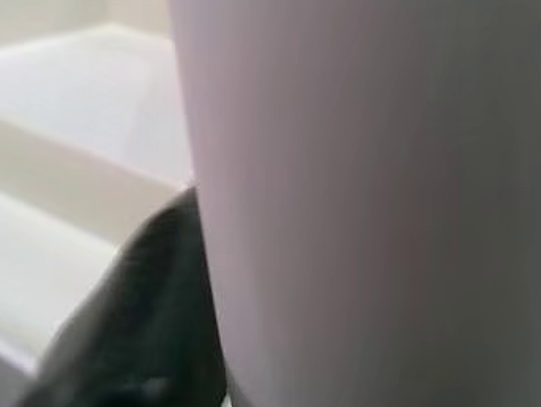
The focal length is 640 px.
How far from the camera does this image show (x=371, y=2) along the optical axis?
4.4 centimetres

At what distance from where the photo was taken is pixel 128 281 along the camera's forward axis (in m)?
0.066

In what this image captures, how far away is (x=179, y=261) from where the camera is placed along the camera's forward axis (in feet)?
0.221

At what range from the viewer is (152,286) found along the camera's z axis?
6.5 cm

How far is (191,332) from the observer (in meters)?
0.062

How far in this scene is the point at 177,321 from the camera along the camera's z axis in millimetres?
62
